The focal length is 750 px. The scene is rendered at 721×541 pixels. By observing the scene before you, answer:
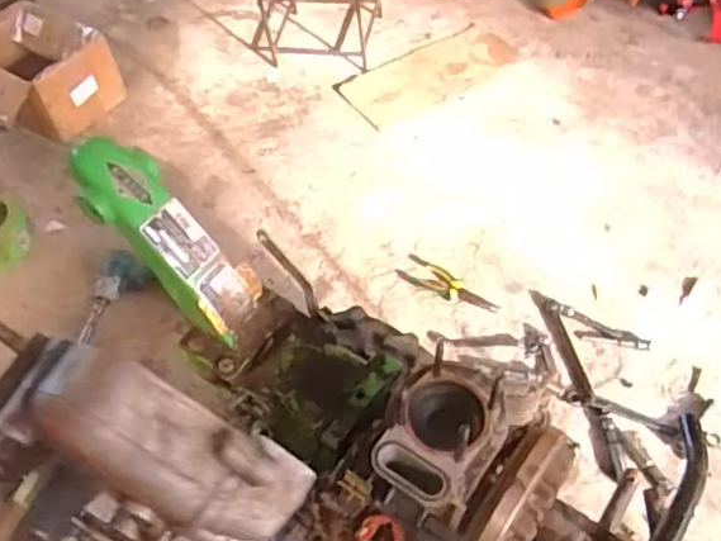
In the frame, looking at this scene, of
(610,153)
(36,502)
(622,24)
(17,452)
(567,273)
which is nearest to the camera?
(36,502)

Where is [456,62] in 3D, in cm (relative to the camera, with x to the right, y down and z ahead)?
(27.6, -59.8, 216.7)

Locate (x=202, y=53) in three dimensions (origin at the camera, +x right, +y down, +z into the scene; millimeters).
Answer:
(-472, -646, 2230)

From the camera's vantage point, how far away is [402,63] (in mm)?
2165

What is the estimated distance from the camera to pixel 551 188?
6.171 ft

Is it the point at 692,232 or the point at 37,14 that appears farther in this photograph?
the point at 37,14

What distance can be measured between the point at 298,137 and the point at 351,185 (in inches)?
9.11

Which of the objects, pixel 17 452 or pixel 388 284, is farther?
pixel 388 284

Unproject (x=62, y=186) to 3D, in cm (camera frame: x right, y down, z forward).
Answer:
(-78.6, -22.1, 196.6)

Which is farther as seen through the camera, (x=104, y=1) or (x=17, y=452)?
(x=104, y=1)

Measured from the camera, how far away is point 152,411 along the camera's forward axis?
0.319 m

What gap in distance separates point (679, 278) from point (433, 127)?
72.8 cm

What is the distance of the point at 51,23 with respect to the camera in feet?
6.752

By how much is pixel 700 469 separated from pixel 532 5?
1.810 metres

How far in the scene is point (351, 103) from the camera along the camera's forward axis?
206.9 cm

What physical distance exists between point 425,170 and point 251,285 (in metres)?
1.057

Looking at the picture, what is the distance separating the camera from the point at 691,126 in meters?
1.976

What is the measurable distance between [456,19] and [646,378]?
1.220m

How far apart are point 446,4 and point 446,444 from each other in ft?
5.891

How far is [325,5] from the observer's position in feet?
7.567

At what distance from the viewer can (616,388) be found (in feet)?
5.161

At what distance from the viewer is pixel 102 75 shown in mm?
2023

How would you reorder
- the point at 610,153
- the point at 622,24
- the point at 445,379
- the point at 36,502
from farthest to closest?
1. the point at 622,24
2. the point at 610,153
3. the point at 445,379
4. the point at 36,502
